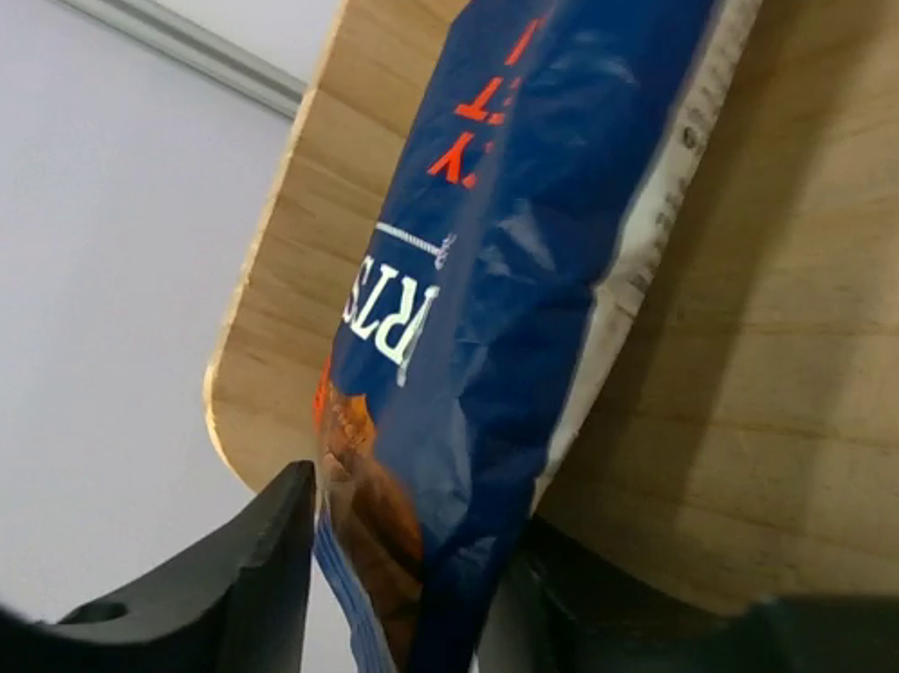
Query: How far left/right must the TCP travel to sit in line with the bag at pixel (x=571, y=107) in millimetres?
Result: right: 24
